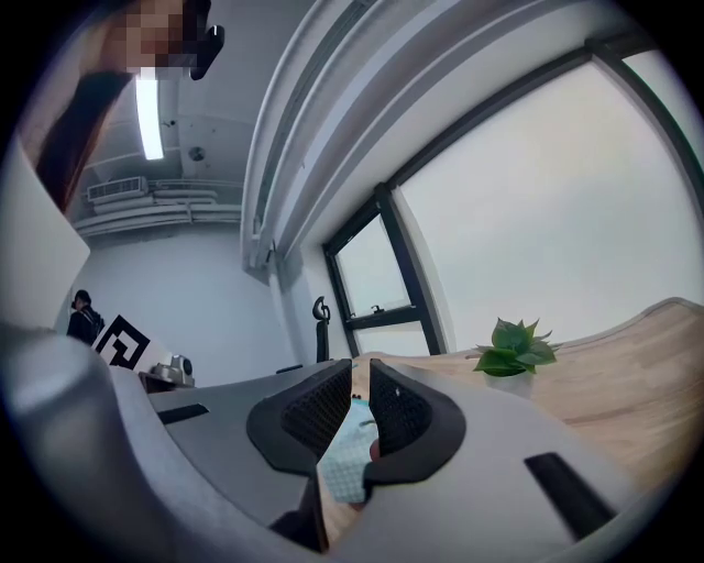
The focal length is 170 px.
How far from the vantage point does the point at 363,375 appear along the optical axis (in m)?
0.65

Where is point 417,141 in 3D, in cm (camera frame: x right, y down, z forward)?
(32.3, -77.9, 74.6)

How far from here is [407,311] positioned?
41.62 inches

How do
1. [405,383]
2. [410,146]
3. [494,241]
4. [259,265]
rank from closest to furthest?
1. [405,383]
2. [494,241]
3. [410,146]
4. [259,265]

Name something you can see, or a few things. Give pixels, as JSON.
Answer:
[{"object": "pouch", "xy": [352, 429]}]

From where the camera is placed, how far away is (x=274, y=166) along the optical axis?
176.2cm

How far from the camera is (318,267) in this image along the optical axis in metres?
1.65

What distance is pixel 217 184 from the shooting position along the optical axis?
1778 mm

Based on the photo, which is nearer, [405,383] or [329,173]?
[405,383]

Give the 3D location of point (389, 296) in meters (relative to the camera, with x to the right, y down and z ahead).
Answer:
(0.226, 0.124, 1.229)

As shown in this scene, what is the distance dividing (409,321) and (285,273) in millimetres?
1727

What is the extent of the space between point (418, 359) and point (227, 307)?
89.21 inches

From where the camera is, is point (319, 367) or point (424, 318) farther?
point (424, 318)

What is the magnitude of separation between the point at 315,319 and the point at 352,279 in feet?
1.74

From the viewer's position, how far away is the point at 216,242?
6.288 feet

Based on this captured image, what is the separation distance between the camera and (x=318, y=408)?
0.07m

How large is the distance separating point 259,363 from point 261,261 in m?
1.34

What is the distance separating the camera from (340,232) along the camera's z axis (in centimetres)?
154.6
